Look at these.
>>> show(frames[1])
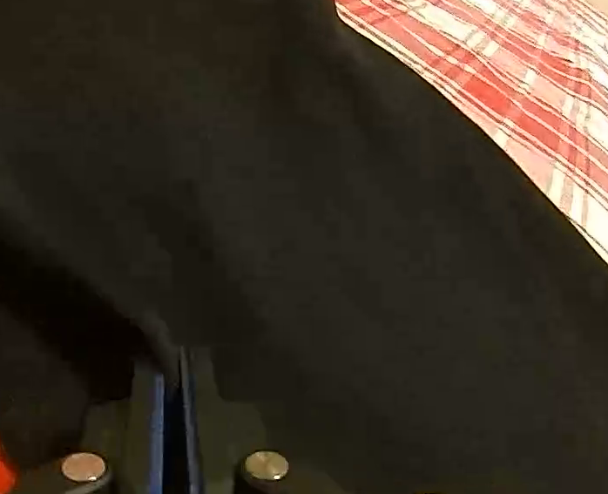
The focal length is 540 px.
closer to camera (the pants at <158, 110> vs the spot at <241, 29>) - the pants at <158, 110>
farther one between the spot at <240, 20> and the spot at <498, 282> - the spot at <240, 20>
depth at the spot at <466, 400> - 15 centimetres
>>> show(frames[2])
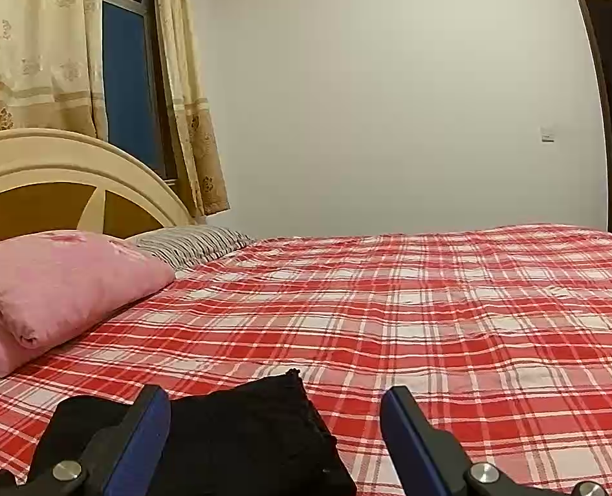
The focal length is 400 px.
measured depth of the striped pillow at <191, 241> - 133 centimetres
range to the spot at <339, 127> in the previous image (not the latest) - 20 centimetres
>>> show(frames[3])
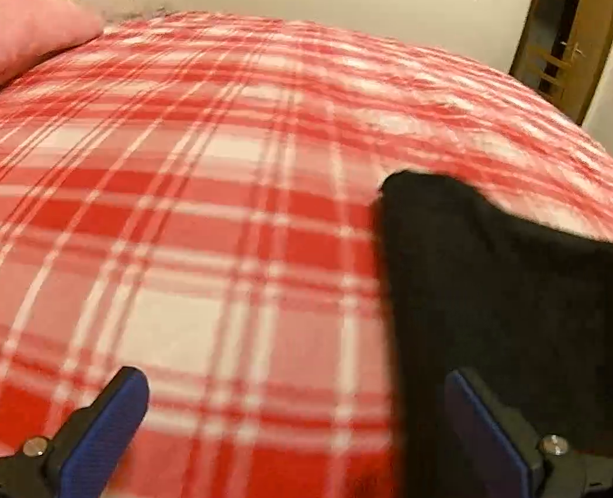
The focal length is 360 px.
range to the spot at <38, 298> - 15 centimetres
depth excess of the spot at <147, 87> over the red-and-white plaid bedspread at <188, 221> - 18 centimetres
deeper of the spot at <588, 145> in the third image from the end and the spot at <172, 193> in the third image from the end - the spot at <588, 145> in the third image from the end
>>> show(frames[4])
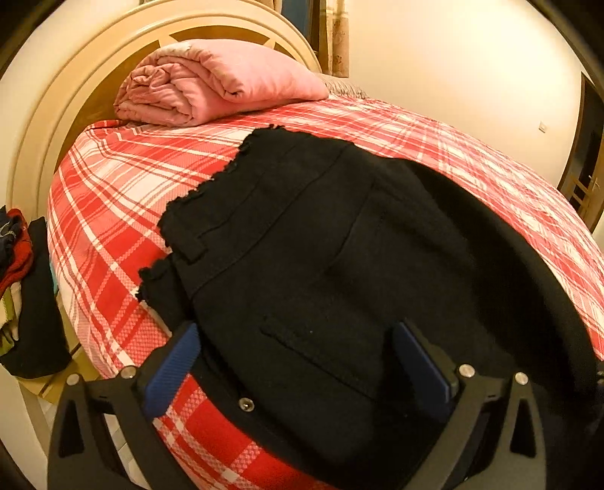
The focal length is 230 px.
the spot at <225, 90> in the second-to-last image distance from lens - 40 centimetres
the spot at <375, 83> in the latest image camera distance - 137 centimetres
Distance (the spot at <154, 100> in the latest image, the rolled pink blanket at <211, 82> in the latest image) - 15 centimetres
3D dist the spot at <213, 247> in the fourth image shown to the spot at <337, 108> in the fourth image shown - 65 centimetres
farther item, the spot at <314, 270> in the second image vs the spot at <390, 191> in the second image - the spot at <390, 191> in the second image
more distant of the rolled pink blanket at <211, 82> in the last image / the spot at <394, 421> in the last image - the rolled pink blanket at <211, 82> in the last image
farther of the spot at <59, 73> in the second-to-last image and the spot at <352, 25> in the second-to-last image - the spot at <352, 25> in the second-to-last image
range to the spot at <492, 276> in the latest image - 10 centimetres
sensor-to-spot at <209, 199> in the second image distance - 201 centimetres
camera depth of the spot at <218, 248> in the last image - 12 centimetres
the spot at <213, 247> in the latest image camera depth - 12 centimetres
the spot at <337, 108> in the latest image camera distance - 57 centimetres
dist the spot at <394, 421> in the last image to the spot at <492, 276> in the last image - 10 centimetres
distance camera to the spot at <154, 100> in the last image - 35 centimetres
